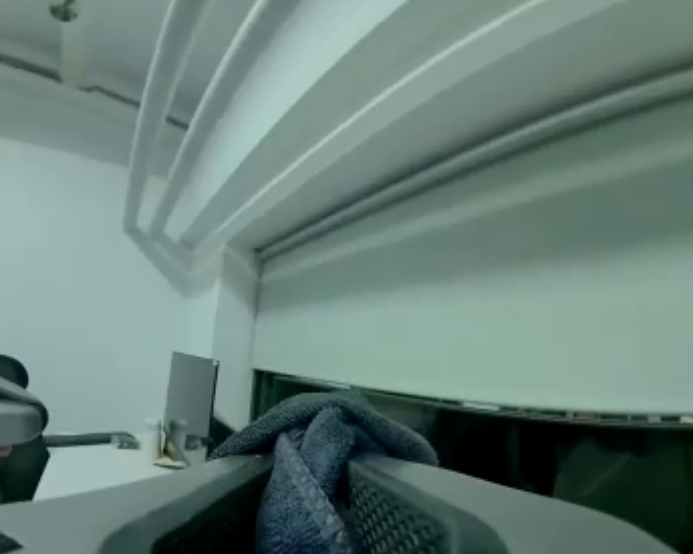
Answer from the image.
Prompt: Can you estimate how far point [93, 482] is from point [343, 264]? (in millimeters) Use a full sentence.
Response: The 3D distance between point [343, 264] and point [93, 482] comes to 1154 millimeters.

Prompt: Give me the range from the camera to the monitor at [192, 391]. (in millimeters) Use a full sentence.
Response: The monitor at [192, 391] is at a depth of 878 millimeters.

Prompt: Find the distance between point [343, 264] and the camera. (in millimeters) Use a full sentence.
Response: From where the picture was taken, point [343, 264] is about 1078 millimeters away.

